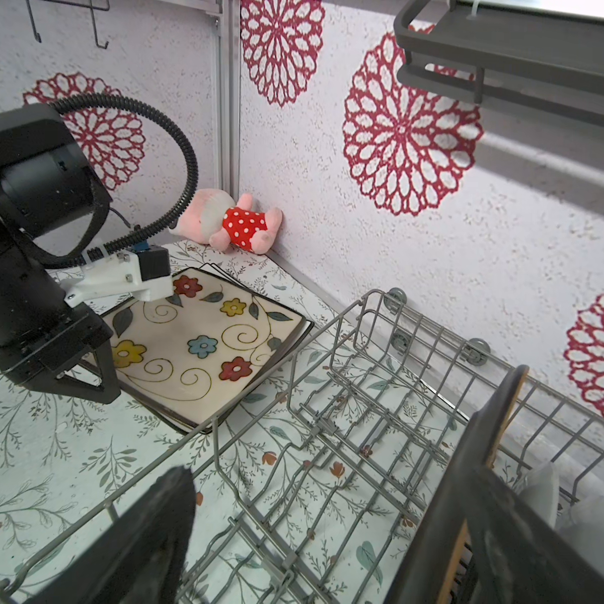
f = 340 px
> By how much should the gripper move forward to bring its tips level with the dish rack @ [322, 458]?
195 millimeters
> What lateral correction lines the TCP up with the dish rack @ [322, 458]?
left 6 millimeters
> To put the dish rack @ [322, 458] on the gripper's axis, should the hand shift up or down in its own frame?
down
